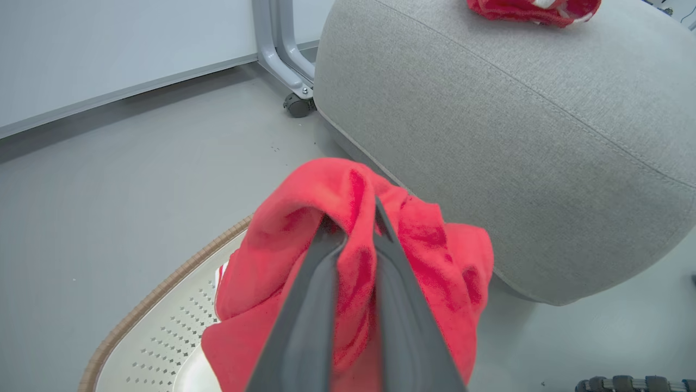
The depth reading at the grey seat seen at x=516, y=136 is 28.5 centimetres.
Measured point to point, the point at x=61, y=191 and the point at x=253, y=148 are 34.5 centimetres apart.
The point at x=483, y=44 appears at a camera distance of 30.2 centimetres.
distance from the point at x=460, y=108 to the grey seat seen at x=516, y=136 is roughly 6.9 centimetres
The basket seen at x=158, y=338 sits 27.0 centimetres from the camera.
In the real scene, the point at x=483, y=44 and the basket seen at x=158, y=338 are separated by 47.7 centimetres, point to point.
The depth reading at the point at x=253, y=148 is 58.7 centimetres.
